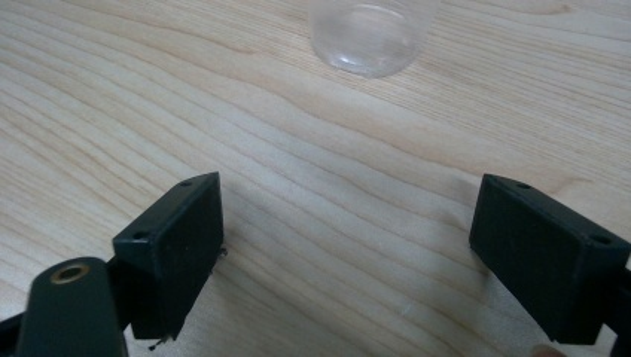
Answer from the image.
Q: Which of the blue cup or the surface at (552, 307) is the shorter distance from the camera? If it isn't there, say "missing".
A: missing
Q: Need depth of the cup from the camera. (Unit: millimeters)
If it isn't there, say "missing".
A: 145 mm
Q: Compute the depth of the surface at (46, 217) in camera coordinates. (Unit: millimeters)
A: 107 mm
